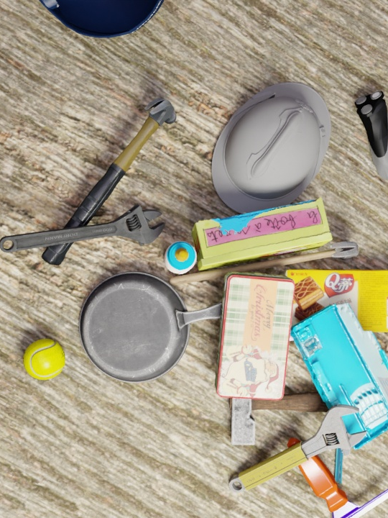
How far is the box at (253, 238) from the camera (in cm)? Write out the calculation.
Opposite edges: (194, 247), (328, 220)
Physical size ≈ 23.0 cm
Size in the image = √((328 − 194)² + (247 − 220)²) = 137 px
Focal length ≈ 660 px
Depth = focal length × physical size ÷ size in the image = 660 × 23.0 ÷ 137 = 110.8 cm
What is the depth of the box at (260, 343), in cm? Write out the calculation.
Opposite edges: (260, 275), (249, 399)
Physical size ≈ 20.1 cm
Size in the image = √((260 − 249)² + (399 − 275)²) = 124 px
Depth = focal length × physical size ÷ size in the image = 660 × 20.1 ÷ 124 = 107.0 cm
